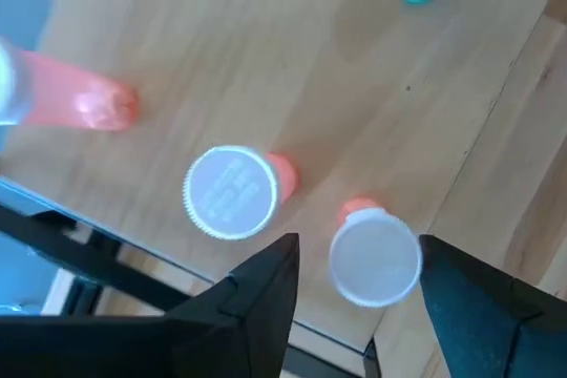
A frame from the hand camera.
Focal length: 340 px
Q1. After turning the image 90 degrees clockwise, is the pink bottle @ (50,93) below or above the white cap @ (375,250)?
A1. above

Q2. If the white cap @ (375,250) slides left in the image, does the sideways gap between it and the pink bottle @ (50,93) get smaller?
A2. yes

